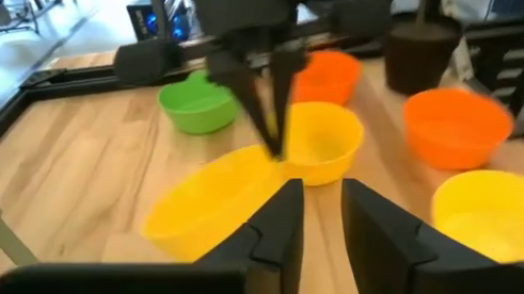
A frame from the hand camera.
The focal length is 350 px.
Only counting the approach direction, the yellow mini bowl at (324,127) is forward of the fingertip plane by thirty-three centimetres.
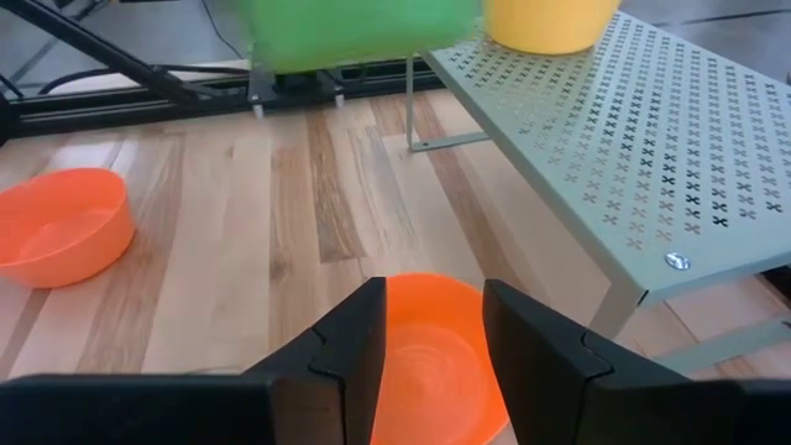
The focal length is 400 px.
Only counting the approach direction, the orange bowl at (67,226) is forward of the fingertip plane by twenty-six centimetres.
